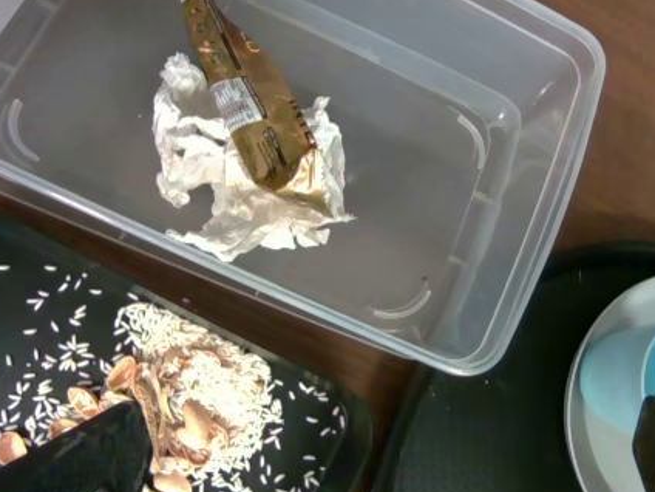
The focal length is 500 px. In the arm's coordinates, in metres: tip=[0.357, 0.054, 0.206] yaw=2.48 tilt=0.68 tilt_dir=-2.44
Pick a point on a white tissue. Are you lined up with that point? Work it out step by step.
White tissue: at (266, 222)
Where the gripper would land if lowered straight down: (334, 376)
Gap right in the image ~ -0.042 m
Gap up in the image ~ 0.081 m
Image right, in the arm's axes = (cos(yaw), sin(yaw)) = (cos(2.48), sin(2.48)) = (-0.789, 0.614)
Image up, in the arm's axes = (-sin(yaw), cos(yaw)) = (-0.614, -0.789)
Move = gap right * image right + gap up * image up = -0.042 * (-0.789, 0.614) + 0.081 * (-0.614, -0.789) = (-0.017, -0.090) m
Target = tip + move = (0.357, 0.054) + (-0.017, -0.090) = (0.340, -0.036) m
Distance to move = sqrt((-0.017)**2 + (-0.090)**2) = 0.092 m
Lined up (within 0.02 m)? 0.092 >= 0.02, so no
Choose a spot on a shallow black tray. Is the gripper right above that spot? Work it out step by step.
Shallow black tray: at (476, 469)
Where the gripper would land if lowered straight down: (334, 376)
Gap right in the image ~ 0.088 m
Gap up in the image ~ -0.054 m
Image right, in the arm's axes = (cos(yaw), sin(yaw)) = (cos(2.48), sin(2.48)) = (-0.789, 0.614)
Image up, in the arm's axes = (-sin(yaw), cos(yaw)) = (-0.614, -0.789)
Move = gap right * image right + gap up * image up = 0.088 * (-0.789, 0.614) + (-0.054) * (-0.614, -0.789) = (-0.036, 0.097) m
Target = tip + move = (0.357, 0.054) + (-0.036, 0.097) = (0.321, 0.151) m
Distance to move = sqrt((-0.036)**2 + 0.097**2) = 0.103 m
Lined up (within 0.02 m)? 0.103 >= 0.02, so no
